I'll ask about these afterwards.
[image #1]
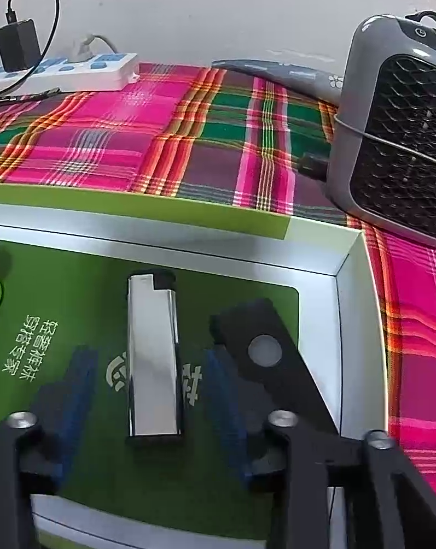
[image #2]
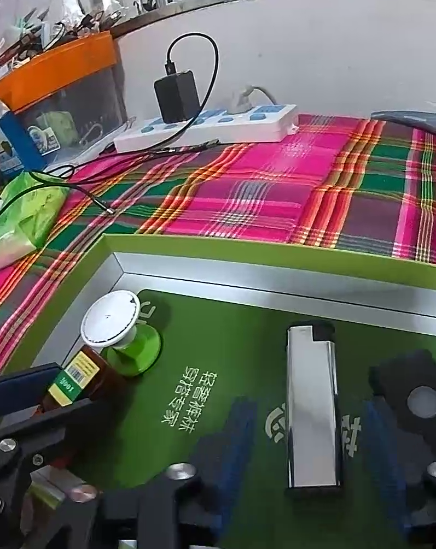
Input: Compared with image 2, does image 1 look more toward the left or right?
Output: right
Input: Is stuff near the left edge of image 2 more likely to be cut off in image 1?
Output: yes
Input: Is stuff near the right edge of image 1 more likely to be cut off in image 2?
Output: yes
